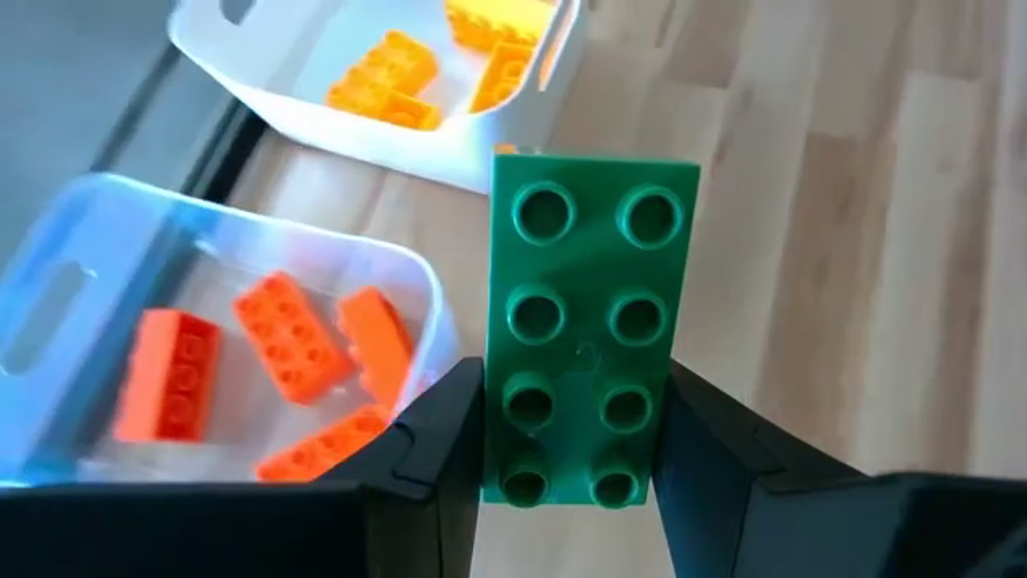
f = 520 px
the green block, width
In cm, please. Tell me briefly. -> Something like 3.0 cm.
